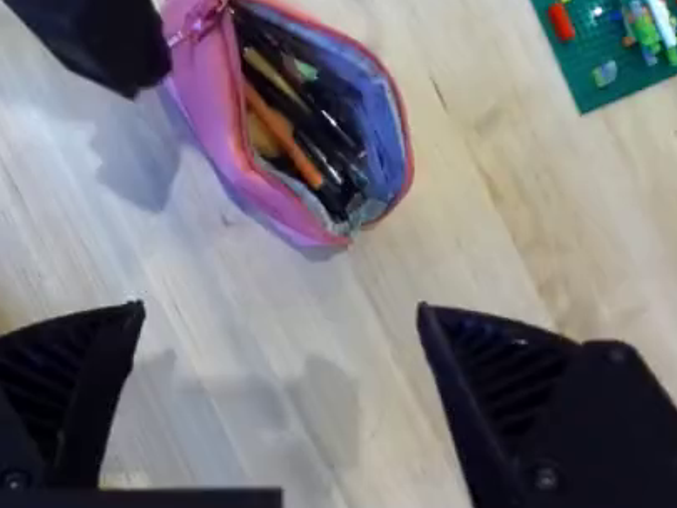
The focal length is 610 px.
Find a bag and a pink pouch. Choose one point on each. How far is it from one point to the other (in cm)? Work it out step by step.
Bag: at (246, 44), depth ≈ 43.2 cm
Pink pouch: at (206, 81), depth ≈ 40.5 cm
Difference in the image plane ≈ 4.2 cm
Depth difference = 43.2 - 40.5 = 2.7 cm
Distance = √(difference in the image plane² + depth difference²) = √(4.2² + 2.7²) = 5.0 cm
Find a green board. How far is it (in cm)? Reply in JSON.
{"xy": [595, 45], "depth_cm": 53.9}
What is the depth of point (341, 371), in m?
0.481
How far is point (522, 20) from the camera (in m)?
0.533
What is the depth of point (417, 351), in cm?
49.2
